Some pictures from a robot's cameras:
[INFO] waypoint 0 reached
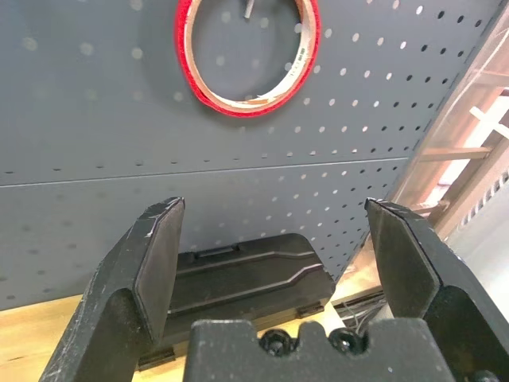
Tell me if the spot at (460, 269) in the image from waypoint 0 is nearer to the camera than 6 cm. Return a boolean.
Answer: False
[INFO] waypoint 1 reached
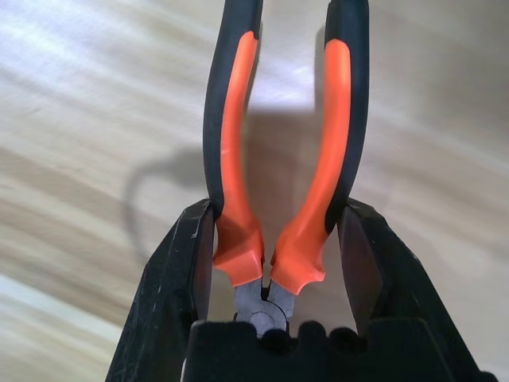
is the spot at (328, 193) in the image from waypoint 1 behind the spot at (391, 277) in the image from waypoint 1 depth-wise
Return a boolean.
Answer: True
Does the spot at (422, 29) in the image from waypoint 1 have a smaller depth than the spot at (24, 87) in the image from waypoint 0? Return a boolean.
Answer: True
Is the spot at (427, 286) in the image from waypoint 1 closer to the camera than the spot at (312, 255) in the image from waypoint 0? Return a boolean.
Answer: True
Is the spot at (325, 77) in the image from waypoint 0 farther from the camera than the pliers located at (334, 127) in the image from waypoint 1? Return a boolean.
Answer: True
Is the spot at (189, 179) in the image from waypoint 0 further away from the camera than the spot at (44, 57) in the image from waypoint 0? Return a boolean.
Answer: True
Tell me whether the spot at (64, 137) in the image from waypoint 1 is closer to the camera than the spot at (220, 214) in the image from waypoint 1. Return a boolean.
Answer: False
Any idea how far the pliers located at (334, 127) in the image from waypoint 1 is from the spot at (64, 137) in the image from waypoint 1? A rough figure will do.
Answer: 12 cm.
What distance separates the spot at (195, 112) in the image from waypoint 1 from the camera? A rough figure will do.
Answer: 13 cm.
